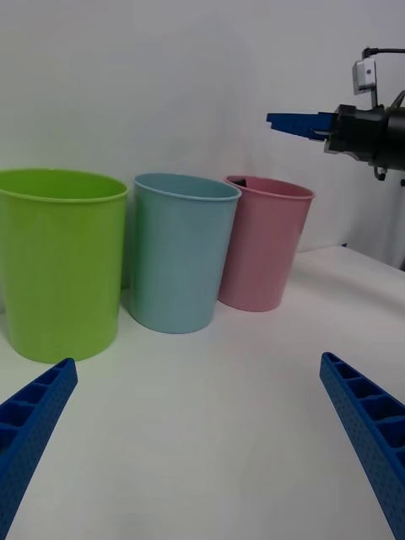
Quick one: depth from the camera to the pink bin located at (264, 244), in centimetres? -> 55.6 centimetres
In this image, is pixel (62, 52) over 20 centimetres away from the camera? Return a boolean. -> True
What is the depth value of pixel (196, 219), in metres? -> 0.437 metres
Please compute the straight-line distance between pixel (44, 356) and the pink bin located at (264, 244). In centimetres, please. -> 36.8 centimetres
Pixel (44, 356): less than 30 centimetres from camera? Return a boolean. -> False
